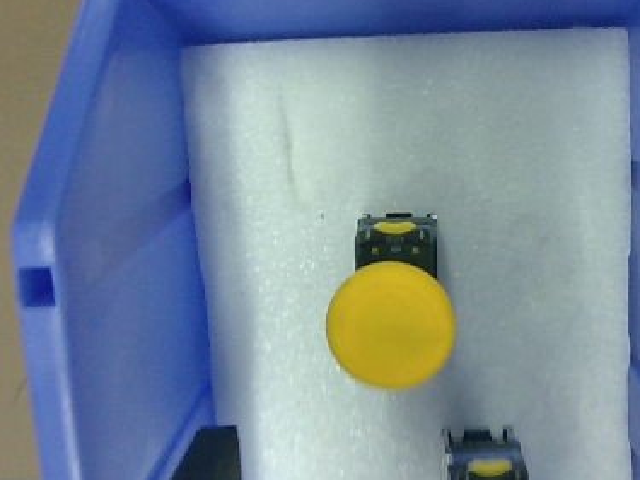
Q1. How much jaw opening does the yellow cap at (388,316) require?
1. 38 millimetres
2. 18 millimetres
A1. 1

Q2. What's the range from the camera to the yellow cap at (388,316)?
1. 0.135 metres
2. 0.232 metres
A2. 2

